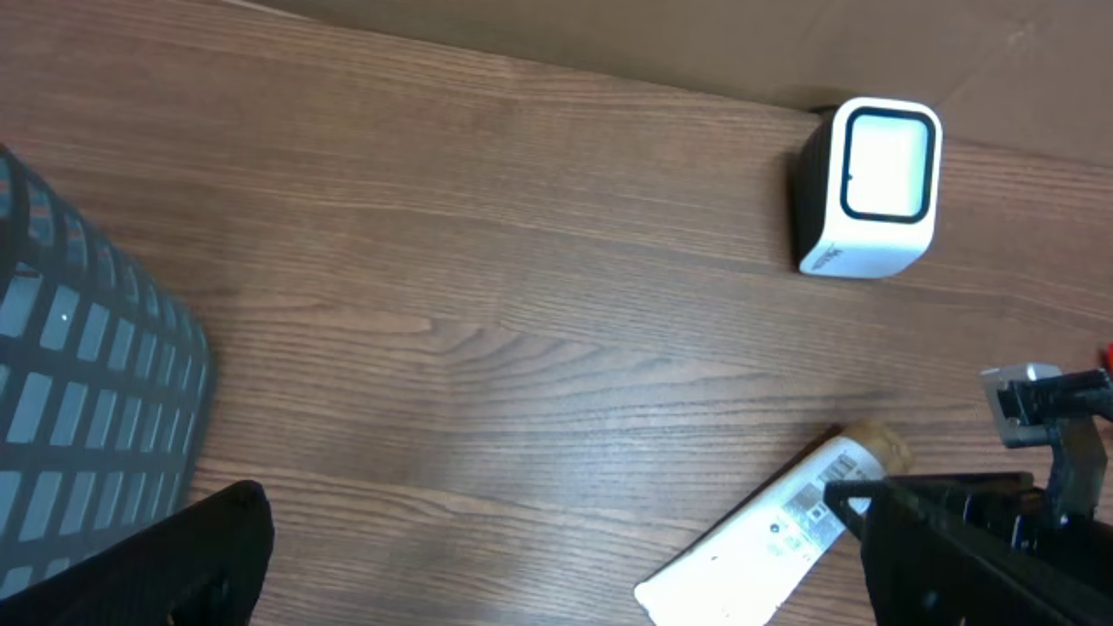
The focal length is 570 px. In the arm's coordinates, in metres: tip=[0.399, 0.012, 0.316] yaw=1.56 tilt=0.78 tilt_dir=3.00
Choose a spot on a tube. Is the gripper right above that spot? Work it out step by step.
Tube: at (766, 539)
Going straight down, the gripper lands at: (500, 500)
Offset right in the image ≈ 0.182 m
Offset up in the image ≈ -0.024 m
Image right, in the arm's axes = (cos(yaw), sin(yaw)) = (cos(1.56), sin(1.56)) = (0.011, 1.000)
Image up, in the arm's axes = (-sin(yaw), cos(yaw)) = (-1.000, 0.011)
Move = offset right · image right + offset up · image up = 0.182 · (0.011, 1.000) + (-0.024) · (-1.000, 0.011) = (0.026, 0.182) m
Goal = tip + move = (0.399, 0.012) + (0.026, 0.182) = (0.425, 0.194) m
Length of the move = √(0.026² + 0.182²) = 0.184 m
Lined up (within 0.02 m)? 0.184 ≥ 0.02, so no
